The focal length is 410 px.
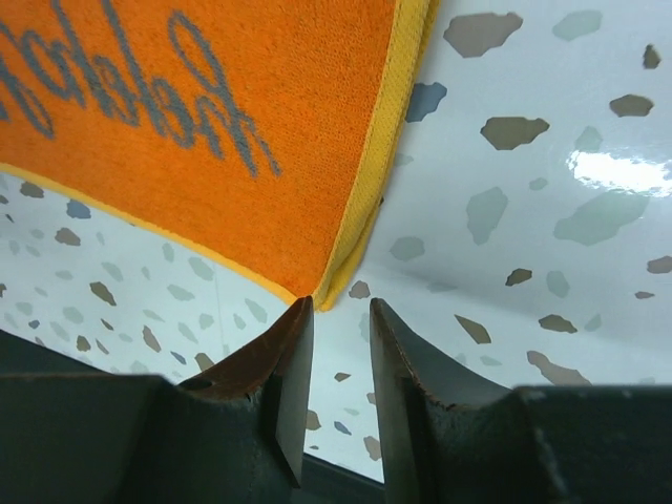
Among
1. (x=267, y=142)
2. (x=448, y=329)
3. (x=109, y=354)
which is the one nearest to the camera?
(x=267, y=142)

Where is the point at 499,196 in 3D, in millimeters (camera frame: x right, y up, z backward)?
(53, 21, -141)

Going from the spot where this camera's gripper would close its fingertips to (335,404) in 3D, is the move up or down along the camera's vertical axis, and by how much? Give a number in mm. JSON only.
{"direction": "down", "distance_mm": 63}

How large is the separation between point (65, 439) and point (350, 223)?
0.132 m

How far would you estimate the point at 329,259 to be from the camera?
0.558 ft

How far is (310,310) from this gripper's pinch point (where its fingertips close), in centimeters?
2.2

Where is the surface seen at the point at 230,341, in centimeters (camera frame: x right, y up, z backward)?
(-6.4, -4.7, -23.2)

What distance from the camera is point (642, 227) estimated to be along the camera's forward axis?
13.0cm

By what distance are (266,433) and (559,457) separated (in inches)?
1.56

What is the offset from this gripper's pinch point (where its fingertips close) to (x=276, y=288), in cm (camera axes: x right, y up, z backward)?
(-3.0, 0.4, -4.4)

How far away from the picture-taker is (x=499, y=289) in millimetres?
158

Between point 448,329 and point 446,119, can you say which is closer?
point 446,119

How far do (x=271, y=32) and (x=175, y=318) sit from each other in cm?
16.9

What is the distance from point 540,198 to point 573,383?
0.082 metres

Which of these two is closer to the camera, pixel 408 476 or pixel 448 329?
pixel 408 476

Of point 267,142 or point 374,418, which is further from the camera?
point 374,418

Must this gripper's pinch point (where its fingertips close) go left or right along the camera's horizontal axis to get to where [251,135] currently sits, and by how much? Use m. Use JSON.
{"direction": "left", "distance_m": 0.034}

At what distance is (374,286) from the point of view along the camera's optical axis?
7.01 inches

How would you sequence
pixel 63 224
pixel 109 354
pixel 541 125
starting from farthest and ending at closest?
pixel 109 354 > pixel 63 224 > pixel 541 125

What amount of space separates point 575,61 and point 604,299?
8.1 centimetres

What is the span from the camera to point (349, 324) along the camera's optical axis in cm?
19.4

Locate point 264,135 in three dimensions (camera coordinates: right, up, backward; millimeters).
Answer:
(-30, 45, -153)

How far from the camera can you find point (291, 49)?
13.4 centimetres

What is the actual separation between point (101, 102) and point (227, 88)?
2.52 inches

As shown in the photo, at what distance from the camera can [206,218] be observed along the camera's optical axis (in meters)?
0.185

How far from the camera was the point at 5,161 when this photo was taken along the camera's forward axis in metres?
0.213

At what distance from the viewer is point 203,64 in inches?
5.80
